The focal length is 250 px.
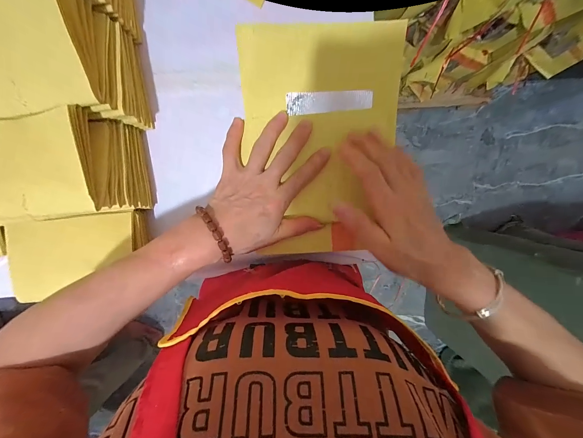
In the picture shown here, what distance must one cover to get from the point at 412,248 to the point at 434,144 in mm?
1348

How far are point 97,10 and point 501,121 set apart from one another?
1.68 m

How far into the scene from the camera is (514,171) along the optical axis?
4.417 feet

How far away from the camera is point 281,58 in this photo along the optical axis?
242 millimetres

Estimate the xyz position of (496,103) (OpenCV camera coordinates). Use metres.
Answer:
(1.060, -0.596, 1.292)

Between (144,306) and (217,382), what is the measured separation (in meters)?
0.12

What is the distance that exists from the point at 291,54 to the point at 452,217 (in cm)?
141.2

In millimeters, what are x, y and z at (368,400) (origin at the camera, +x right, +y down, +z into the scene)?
(43, 102, 140)

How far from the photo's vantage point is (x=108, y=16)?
0.30m

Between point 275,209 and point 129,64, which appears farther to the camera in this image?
point 129,64

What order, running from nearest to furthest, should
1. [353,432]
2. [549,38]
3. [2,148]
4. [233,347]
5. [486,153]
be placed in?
[353,432] → [233,347] → [2,148] → [549,38] → [486,153]

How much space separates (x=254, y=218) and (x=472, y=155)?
1.51 metres

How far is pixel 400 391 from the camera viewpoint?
0.468 ft

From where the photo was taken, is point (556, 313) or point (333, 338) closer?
point (333, 338)

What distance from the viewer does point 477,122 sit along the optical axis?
134.9 cm

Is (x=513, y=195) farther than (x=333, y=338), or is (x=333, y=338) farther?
(x=513, y=195)

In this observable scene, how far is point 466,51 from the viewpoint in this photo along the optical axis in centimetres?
83.6

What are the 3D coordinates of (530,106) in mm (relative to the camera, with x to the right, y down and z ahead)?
(1278, -603, 1337)

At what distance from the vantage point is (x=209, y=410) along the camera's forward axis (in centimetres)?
13.1

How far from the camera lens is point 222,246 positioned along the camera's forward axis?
228 millimetres

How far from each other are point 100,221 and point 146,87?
9.25 inches

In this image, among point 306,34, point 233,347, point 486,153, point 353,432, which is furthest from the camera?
point 486,153

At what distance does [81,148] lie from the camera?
277 millimetres
